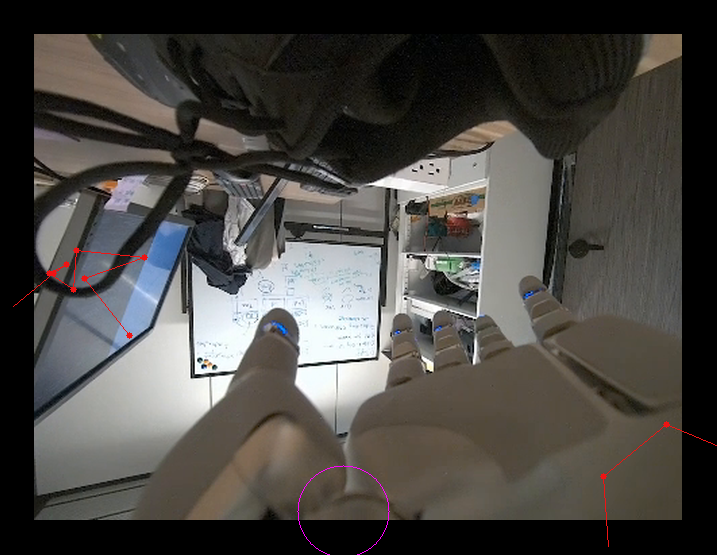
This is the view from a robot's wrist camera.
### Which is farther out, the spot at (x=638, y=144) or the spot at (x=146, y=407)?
The spot at (x=146, y=407).

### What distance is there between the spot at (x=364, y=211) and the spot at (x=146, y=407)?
187 centimeters.

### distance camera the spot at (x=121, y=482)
200 centimeters.

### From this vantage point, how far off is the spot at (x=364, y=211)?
222 centimeters.

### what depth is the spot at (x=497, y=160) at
140 centimeters.

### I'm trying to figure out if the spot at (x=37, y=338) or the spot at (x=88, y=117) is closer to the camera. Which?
The spot at (x=88, y=117).

